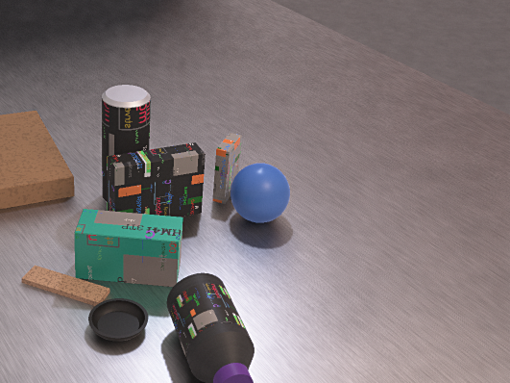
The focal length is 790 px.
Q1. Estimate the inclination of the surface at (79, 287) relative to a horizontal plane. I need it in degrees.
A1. about 0 deg

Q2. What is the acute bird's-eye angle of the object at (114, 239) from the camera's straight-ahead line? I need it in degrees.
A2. about 88 deg

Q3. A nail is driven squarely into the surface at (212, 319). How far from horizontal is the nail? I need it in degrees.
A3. about 79 deg

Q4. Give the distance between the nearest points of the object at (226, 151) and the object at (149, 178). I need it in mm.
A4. about 23 mm

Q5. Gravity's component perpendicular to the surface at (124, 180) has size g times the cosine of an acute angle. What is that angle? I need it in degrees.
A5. about 90 deg

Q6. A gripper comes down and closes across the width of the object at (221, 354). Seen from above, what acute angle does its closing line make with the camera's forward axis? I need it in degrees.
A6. about 70 deg

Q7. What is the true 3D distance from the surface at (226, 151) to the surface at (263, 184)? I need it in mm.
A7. about 64 mm

